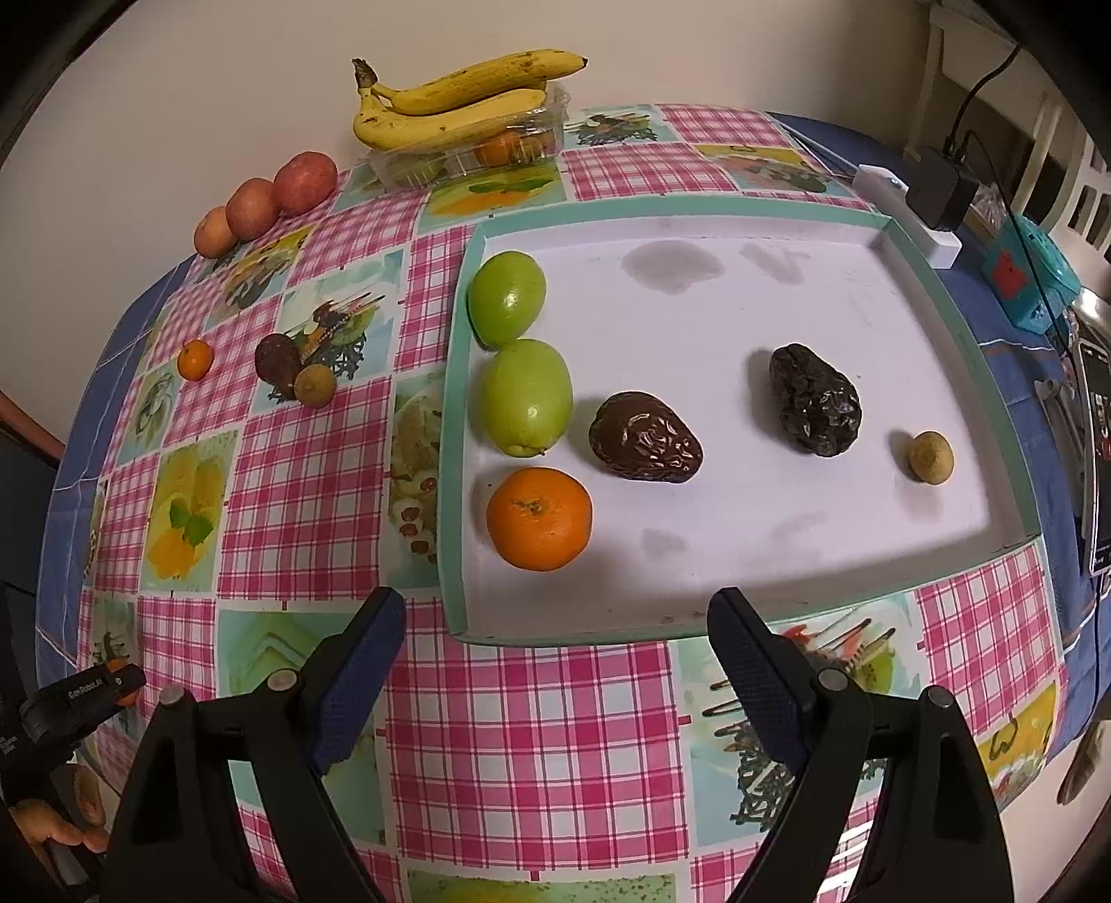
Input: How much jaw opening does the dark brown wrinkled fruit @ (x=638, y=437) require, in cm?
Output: 4.3
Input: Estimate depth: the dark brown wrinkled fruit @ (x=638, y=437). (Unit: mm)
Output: 153
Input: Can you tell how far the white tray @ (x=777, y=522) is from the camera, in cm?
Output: 16.0
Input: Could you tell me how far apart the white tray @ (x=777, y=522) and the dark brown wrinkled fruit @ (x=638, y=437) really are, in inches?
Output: 2.8
